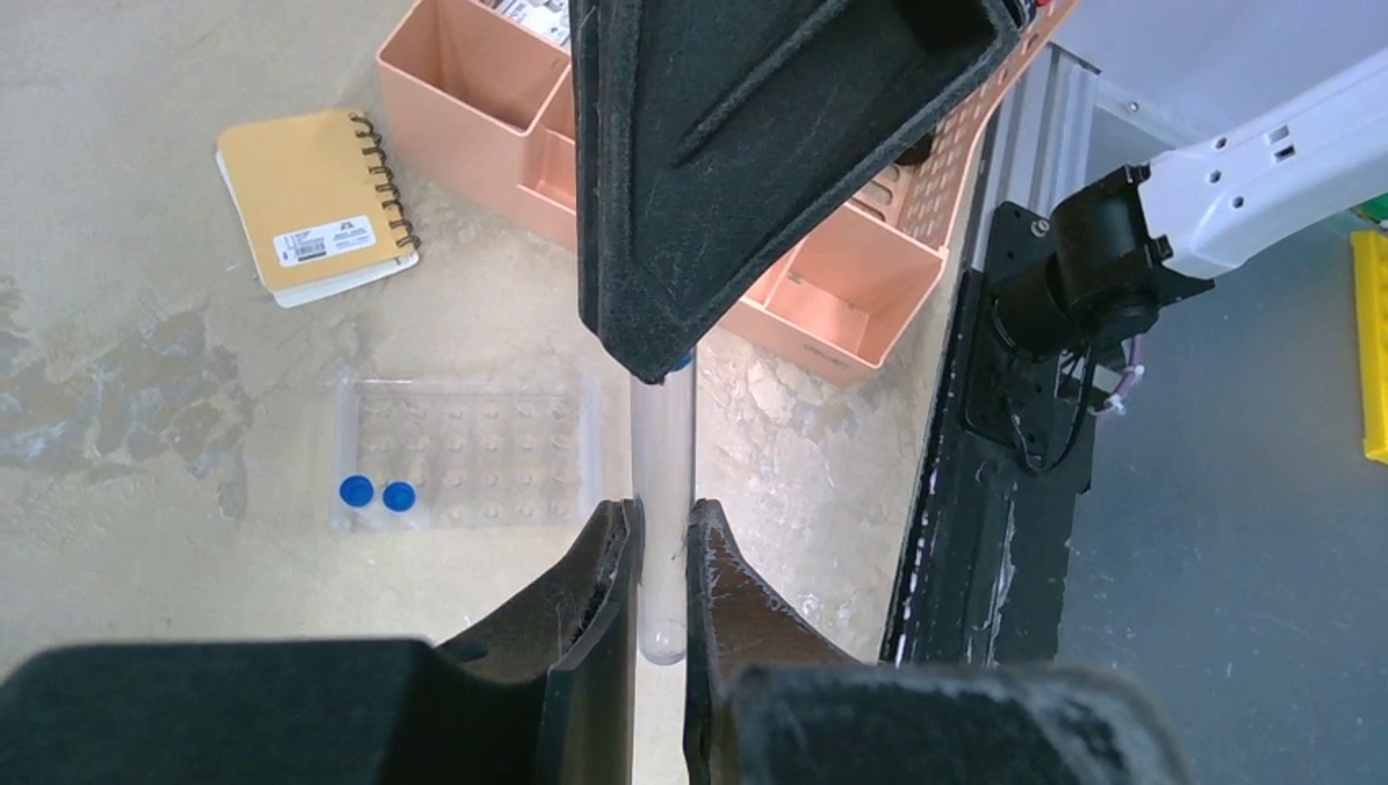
Operator: How wide should I open the fingers to get around the rack at (475,458)?
Robot: Somewhere near 8.4 cm.
Operator: How wide should I open the fingers to get around the tan spiral notebook at (315,205)?
Robot: Somewhere near 8.4 cm.
Operator: How long is it, the rack at (475,458)?
Robot: Approximately 14.2 cm.
